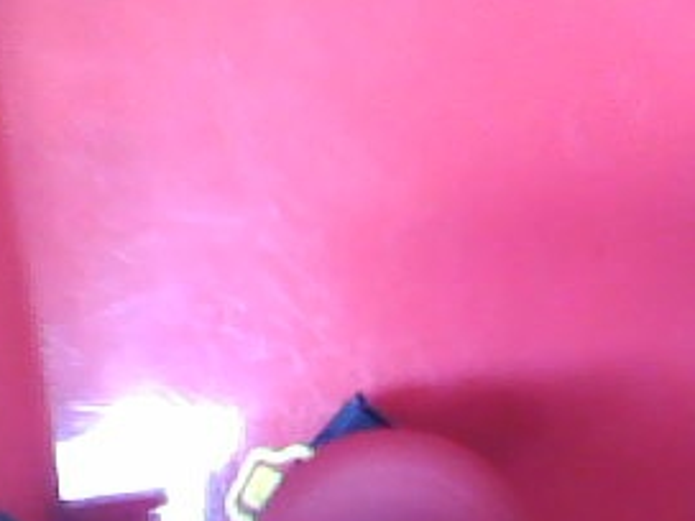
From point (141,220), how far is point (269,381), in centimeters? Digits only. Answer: 3.9
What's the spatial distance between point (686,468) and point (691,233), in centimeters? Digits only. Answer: 4.4
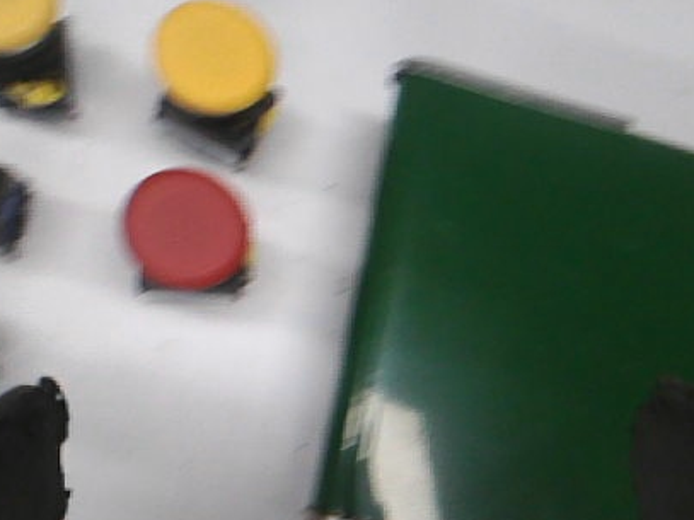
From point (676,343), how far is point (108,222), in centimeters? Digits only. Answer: 20.8
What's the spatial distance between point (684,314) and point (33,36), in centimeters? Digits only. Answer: 22.5
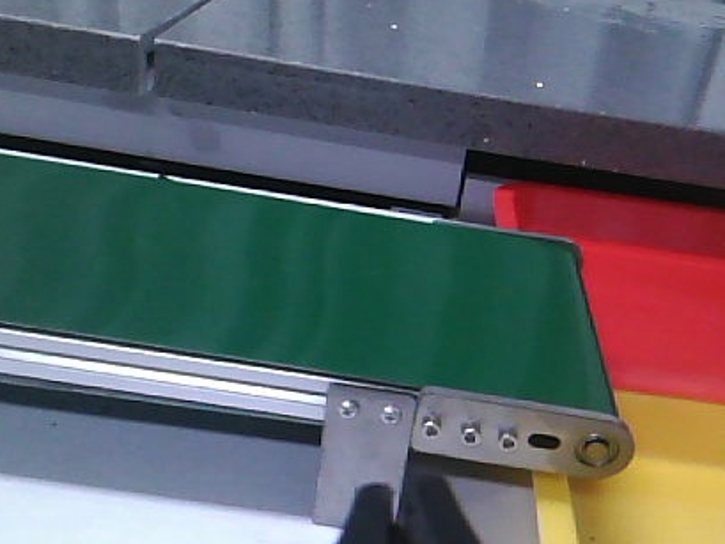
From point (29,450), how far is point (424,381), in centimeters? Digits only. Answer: 17.1
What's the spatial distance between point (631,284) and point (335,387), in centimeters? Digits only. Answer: 32.1
